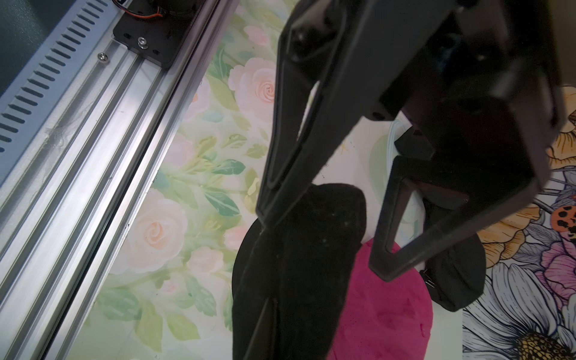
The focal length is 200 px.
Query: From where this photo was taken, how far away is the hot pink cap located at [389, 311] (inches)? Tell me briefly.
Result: Maybe 11.0 in.
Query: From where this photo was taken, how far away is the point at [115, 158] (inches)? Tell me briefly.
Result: Maybe 9.7 in.
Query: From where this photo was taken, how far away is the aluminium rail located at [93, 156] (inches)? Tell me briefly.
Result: Maybe 9.4 in.
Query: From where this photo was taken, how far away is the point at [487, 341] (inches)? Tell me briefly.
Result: Maybe 17.3 in.
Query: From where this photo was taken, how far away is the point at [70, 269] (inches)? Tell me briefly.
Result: Maybe 8.5 in.
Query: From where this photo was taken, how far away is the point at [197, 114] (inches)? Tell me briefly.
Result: Maybe 11.5 in.
